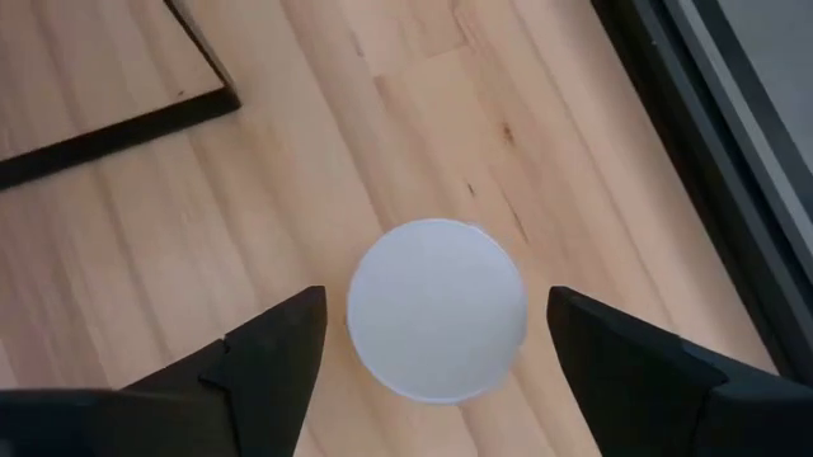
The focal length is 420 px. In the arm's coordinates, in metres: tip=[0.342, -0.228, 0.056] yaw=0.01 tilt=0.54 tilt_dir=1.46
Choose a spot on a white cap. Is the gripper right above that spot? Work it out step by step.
White cap: pixel (436, 296)
Where the gripper would land: (443, 301)
Offset right in the image ≈ -0.003 m
Offset up in the image ≈ 0.002 m
Image right, in the arm's axes = (cos(yaw), sin(yaw)) = (cos(0.01), sin(0.01)) = (1.000, 0.010)
Image up, in the arm's axes = (-sin(yaw), cos(yaw)) = (-0.010, 1.000)
Move = offset right · image right + offset up · image up = -0.003 · (1.000, 0.010) + 0.002 · (-0.010, 1.000) = (-0.003, 0.002) m
Target = tip + move = (0.342, -0.228) + (-0.003, 0.002) = (0.339, -0.226) m
Distance to move = √((-0.003)² + 0.002²) = 0.004 m
Lined up (within 0.02 m)? 0.004 < 0.02, so yes
